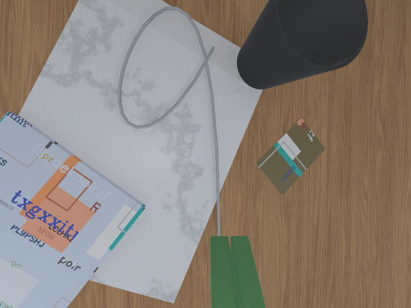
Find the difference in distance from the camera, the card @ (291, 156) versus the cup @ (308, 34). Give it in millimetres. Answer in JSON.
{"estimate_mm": 52}

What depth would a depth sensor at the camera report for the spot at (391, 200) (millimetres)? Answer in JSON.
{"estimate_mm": 325}

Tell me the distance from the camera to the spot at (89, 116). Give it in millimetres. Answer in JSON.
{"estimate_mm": 225}

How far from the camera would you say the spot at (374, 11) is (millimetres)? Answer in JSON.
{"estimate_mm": 316}

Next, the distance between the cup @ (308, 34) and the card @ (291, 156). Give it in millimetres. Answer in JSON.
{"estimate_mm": 137}

